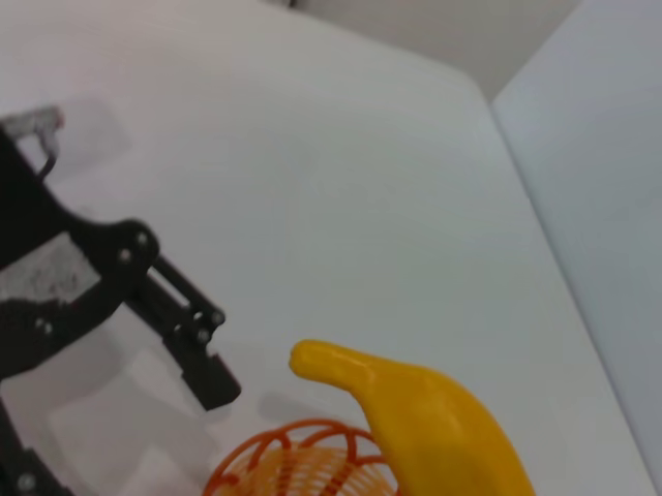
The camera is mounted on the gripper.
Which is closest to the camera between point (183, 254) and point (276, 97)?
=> point (183, 254)
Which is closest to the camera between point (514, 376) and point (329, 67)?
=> point (514, 376)
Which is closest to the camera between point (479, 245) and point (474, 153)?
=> point (479, 245)
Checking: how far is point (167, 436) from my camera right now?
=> 266 mm
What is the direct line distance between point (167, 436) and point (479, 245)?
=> 263 mm
